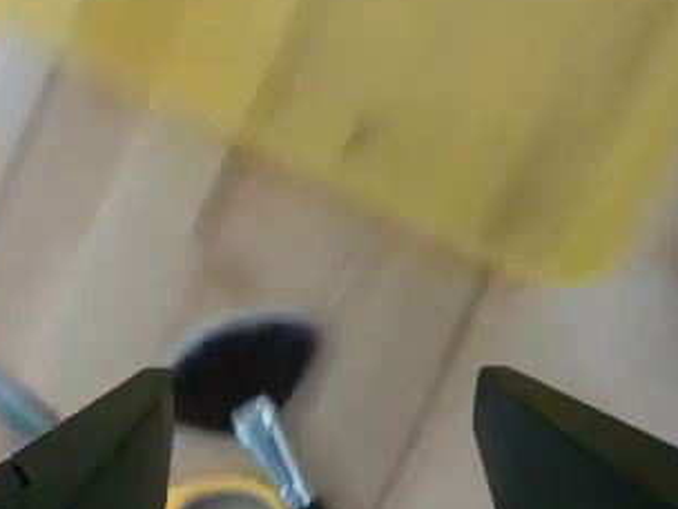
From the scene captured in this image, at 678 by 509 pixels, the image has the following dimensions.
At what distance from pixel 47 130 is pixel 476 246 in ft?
0.641

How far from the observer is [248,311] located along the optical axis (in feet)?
0.985

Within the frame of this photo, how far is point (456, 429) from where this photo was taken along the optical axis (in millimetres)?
287

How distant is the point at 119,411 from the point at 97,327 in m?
0.238

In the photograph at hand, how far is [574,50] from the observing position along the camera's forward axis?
29.2 cm

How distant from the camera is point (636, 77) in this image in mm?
288

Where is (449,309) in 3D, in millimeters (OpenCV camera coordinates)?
(42, 22, 290)

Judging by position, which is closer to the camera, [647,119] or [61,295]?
[647,119]

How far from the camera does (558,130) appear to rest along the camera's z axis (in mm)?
290

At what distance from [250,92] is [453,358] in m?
0.138

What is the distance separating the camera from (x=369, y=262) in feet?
0.970

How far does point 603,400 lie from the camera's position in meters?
0.281

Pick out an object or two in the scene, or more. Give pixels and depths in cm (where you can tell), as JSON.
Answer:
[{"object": "broad black-bristled brush", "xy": [279, 463], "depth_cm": 29.1}, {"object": "see-through yellow tray", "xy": [438, 41]}]

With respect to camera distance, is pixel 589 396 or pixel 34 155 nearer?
pixel 589 396

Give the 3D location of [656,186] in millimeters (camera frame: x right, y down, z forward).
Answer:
(118, -25, 285)

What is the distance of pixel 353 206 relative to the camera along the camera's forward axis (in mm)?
298

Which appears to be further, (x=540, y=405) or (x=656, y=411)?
(x=656, y=411)

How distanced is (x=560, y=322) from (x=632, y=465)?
21.6cm
